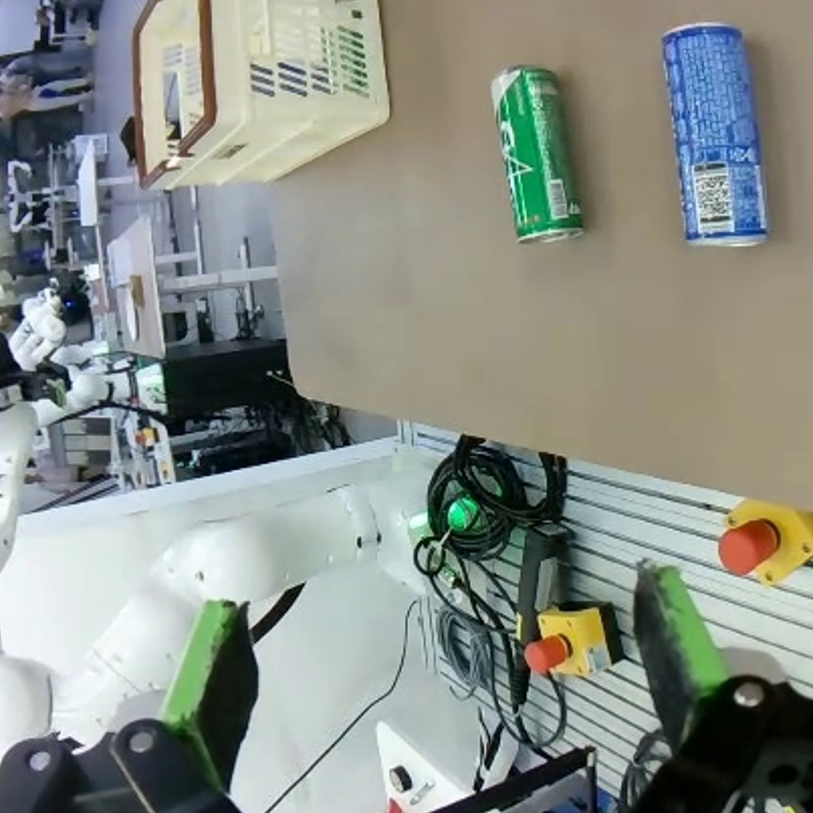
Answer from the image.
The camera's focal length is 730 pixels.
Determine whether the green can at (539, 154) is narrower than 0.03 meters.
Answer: No.
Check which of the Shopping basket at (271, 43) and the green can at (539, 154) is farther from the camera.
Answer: The Shopping basket.
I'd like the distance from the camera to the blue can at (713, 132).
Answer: 38.9 centimeters.
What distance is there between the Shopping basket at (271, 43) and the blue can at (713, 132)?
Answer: 48.4 centimeters.
